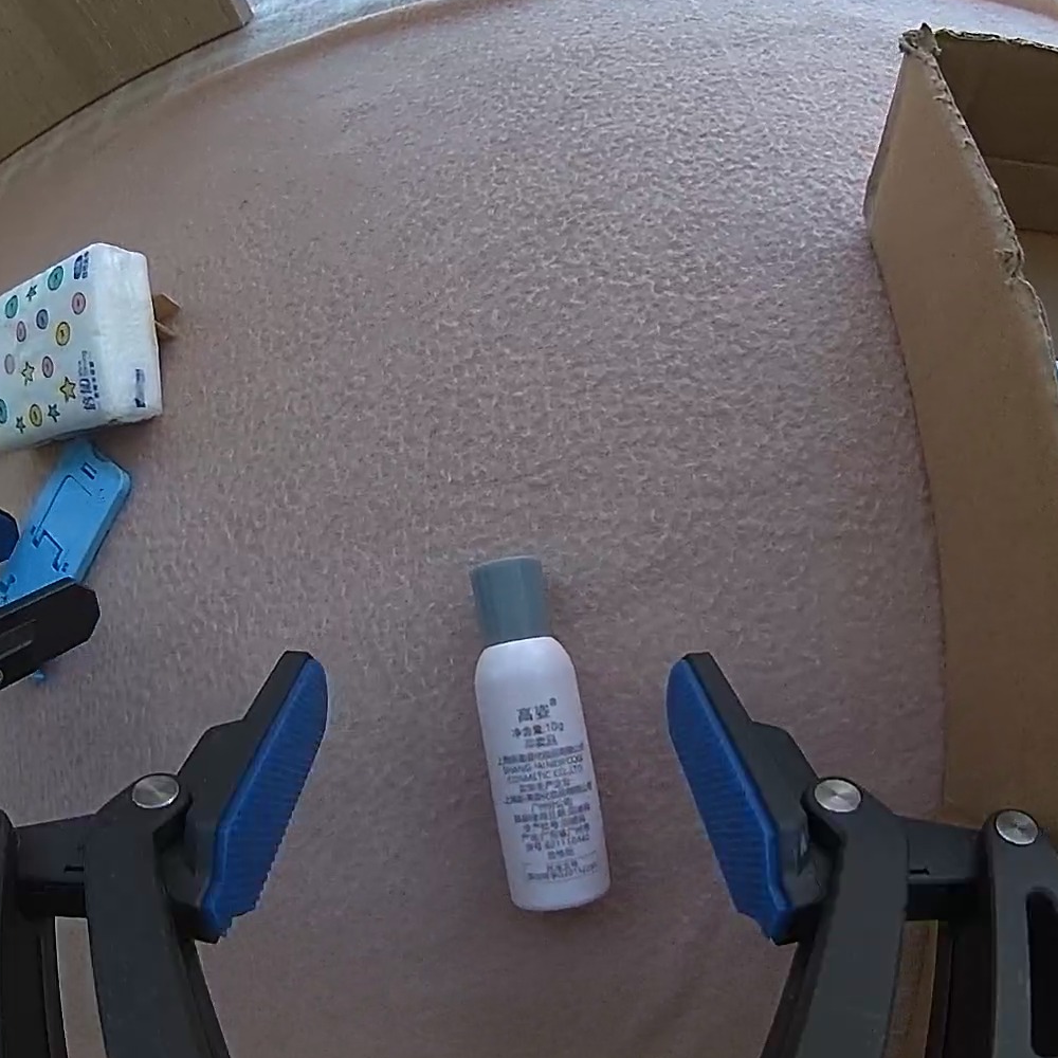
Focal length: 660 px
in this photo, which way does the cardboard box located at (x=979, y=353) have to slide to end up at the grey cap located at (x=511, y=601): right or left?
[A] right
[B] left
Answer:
[B] left
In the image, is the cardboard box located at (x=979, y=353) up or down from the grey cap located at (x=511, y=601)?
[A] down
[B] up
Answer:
[B] up
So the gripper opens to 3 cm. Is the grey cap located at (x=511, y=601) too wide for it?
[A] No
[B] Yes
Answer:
[A] No
